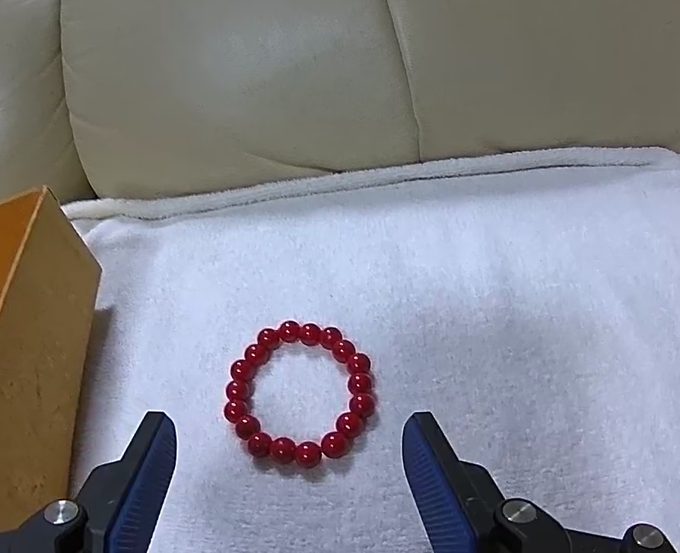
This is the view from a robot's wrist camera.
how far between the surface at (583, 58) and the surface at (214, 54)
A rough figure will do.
24 cm
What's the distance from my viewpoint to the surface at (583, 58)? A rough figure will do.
26 cm
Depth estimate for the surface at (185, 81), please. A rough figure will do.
27 cm
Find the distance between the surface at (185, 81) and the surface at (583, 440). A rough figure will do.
29 cm
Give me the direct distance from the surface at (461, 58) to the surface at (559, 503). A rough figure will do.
24 cm
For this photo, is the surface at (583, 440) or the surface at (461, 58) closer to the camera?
the surface at (583, 440)
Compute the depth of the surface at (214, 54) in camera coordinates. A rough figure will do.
26 cm
